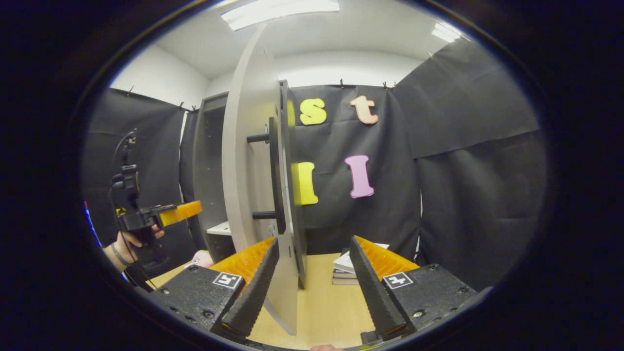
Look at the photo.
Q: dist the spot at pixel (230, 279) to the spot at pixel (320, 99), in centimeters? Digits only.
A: 118.9
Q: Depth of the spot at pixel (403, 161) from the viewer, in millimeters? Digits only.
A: 908
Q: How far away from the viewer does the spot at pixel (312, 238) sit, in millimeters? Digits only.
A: 921
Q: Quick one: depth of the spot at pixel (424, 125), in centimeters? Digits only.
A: 75.9
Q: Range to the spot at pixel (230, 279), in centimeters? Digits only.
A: 6.1
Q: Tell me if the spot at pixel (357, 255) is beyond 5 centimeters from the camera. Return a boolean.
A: True
